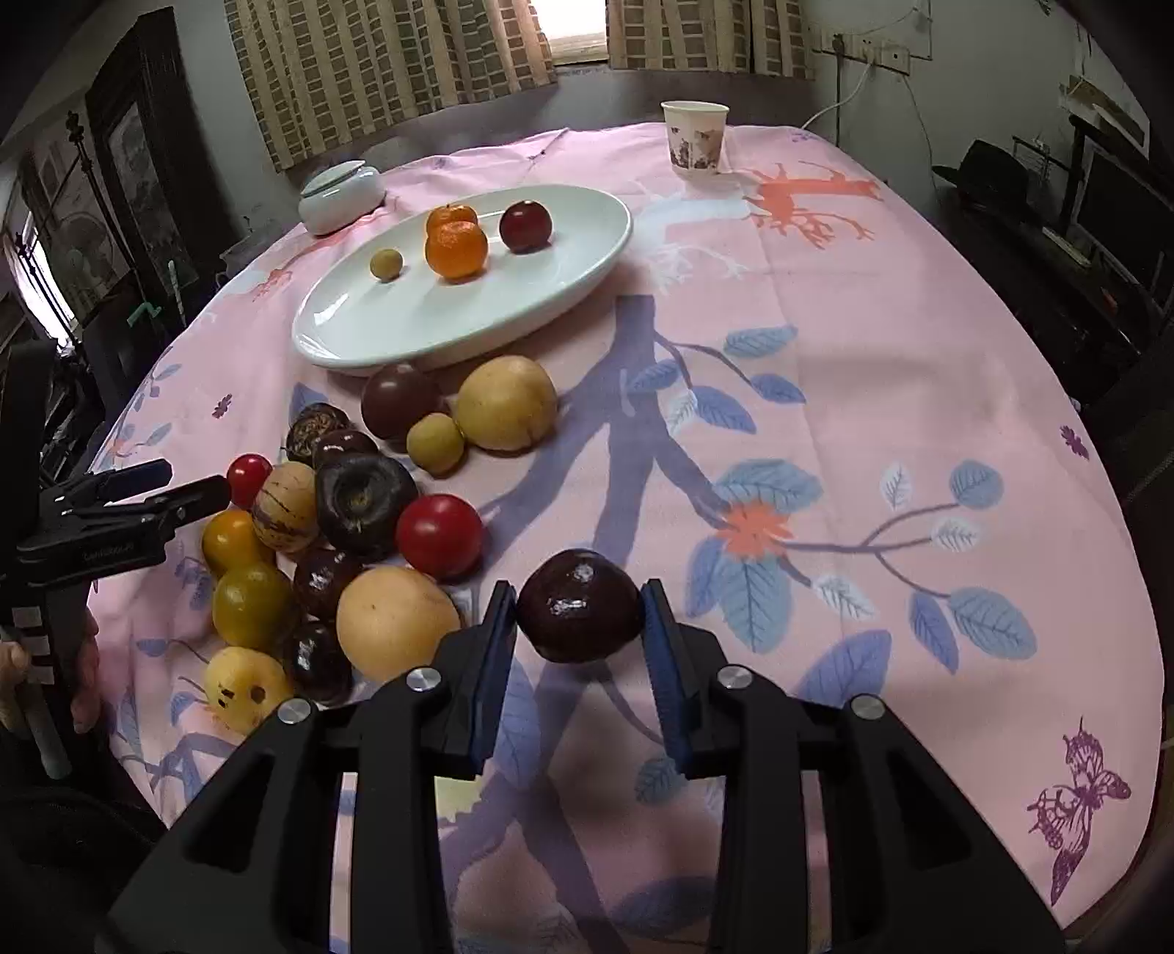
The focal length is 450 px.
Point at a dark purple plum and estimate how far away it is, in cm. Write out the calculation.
Position in the image: (580, 606)
Endpoints: (532, 643), (625, 573)
Apparent size = √((625 - 532)² + (643 - 573)²) = 116 px
Actual size ≈ 3.1 cm
Depth = focal length · actual size / apparent size = 450 · 3.1 / 116 = 12.0 cm
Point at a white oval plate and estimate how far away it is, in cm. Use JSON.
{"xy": [345, 323], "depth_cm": 29.6}
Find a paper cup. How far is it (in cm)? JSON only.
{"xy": [694, 140], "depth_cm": 36.1}
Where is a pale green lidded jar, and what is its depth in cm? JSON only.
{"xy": [342, 197], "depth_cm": 47.9}
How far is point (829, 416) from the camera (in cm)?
17.9
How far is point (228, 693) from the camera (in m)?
0.11
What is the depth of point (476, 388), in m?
0.19
